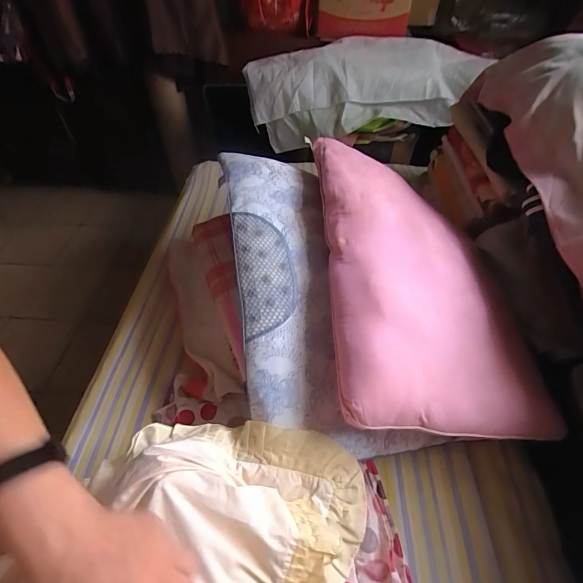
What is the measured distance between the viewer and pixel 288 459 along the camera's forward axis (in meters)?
0.494

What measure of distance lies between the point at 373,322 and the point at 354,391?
0.344ft

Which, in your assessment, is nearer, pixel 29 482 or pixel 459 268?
pixel 29 482

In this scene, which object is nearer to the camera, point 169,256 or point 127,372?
point 127,372

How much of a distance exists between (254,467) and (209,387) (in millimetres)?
194

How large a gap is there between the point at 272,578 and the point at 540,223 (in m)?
0.661

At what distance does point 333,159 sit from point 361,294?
35.4 centimetres

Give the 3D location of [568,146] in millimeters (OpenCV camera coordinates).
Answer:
(515, -269, 665)

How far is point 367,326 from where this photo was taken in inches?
20.47

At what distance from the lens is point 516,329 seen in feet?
2.219

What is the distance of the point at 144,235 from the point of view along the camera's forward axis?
193.6cm

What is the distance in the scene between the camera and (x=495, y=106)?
849 mm

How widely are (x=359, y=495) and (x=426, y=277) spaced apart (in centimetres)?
34.0

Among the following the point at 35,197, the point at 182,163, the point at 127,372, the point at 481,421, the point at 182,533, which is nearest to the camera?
the point at 182,533

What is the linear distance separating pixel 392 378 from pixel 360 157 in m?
0.545

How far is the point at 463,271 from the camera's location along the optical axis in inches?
24.96

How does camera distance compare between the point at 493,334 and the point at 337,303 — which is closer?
the point at 337,303

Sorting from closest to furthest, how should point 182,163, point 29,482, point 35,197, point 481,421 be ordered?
point 29,482, point 481,421, point 182,163, point 35,197

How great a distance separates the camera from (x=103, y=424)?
0.686m

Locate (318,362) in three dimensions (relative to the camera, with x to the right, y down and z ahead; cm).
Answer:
(4.2, 11.3, 56.9)

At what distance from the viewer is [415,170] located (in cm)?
118.4

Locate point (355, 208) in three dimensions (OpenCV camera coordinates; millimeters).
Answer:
(117, -151, 653)

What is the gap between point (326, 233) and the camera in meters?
0.651
